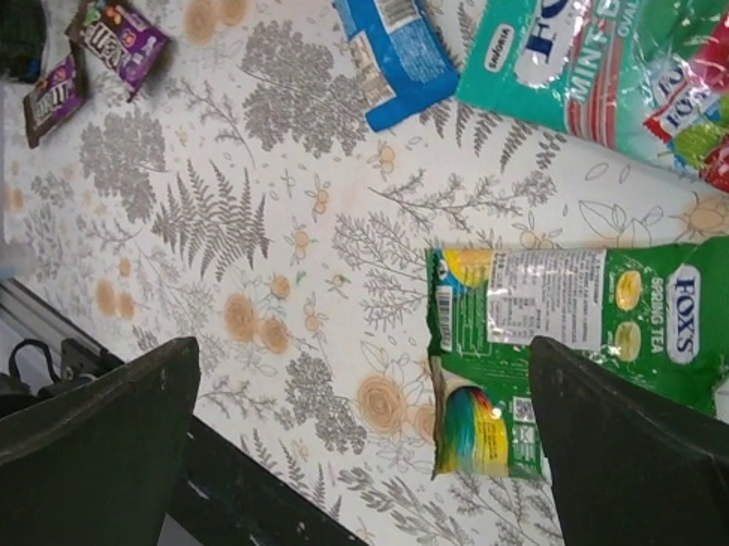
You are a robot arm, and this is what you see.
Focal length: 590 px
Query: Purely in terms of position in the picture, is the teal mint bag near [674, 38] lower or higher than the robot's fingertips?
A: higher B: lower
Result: A
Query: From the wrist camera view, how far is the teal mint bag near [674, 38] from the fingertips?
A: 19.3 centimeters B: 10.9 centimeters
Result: A
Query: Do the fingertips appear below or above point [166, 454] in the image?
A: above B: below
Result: A
